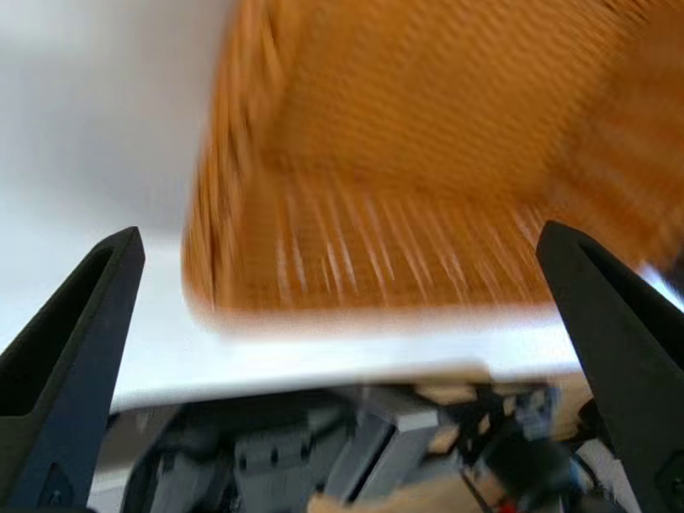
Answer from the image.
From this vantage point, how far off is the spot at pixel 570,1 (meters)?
0.301 meters
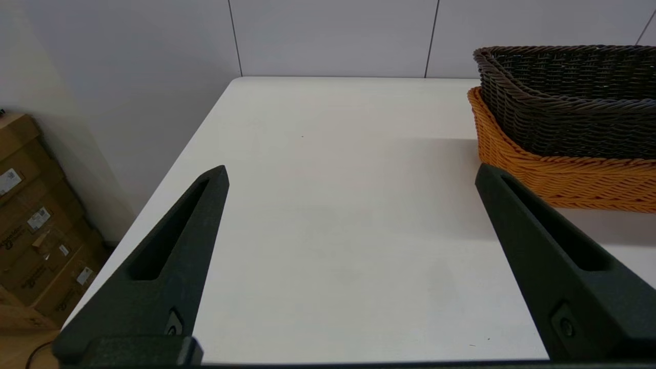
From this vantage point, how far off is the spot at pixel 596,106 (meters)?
0.309 meters
